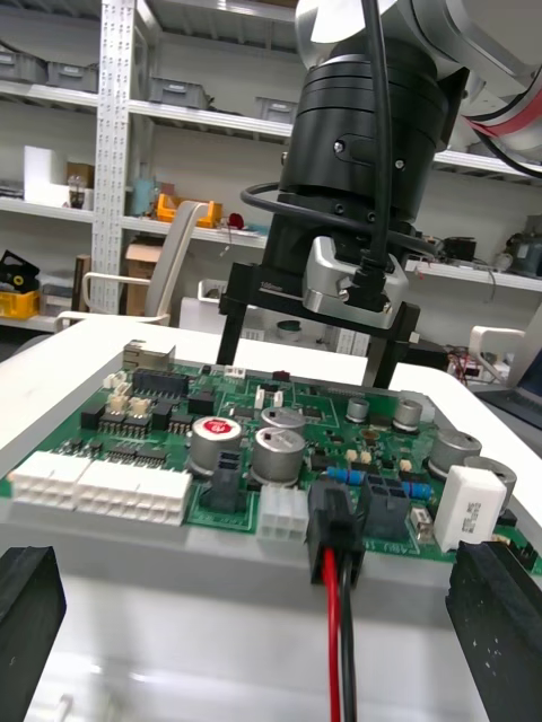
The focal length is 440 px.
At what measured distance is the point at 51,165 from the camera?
2415 mm

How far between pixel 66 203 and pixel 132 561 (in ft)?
8.925

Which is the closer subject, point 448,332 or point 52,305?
point 52,305

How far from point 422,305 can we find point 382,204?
2.946m

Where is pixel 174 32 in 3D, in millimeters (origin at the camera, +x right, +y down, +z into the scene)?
(-542, -1921, 2564)

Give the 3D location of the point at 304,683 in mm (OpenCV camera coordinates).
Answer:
(11, 98, 132)

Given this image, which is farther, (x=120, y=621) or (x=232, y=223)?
(x=232, y=223)

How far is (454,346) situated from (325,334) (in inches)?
33.90

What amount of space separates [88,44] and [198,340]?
2642mm

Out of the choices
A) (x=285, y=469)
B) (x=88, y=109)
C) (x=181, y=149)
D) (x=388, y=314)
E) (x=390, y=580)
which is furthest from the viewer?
(x=181, y=149)

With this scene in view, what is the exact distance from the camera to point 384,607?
124 millimetres

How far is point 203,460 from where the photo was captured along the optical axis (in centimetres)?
15.4

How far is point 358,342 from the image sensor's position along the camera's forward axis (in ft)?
8.972

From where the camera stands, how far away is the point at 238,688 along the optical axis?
0.438 ft

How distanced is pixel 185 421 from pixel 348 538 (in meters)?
0.095

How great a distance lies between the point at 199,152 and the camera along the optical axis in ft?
8.891

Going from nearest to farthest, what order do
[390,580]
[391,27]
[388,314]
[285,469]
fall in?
[390,580]
[285,469]
[388,314]
[391,27]

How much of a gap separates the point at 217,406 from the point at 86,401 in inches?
2.42

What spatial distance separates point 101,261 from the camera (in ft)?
7.991

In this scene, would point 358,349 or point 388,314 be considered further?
point 358,349

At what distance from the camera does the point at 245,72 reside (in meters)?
2.620

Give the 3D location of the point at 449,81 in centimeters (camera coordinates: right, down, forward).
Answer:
(10.8, -16.5, 25.9)

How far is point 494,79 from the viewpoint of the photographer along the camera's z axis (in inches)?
9.93
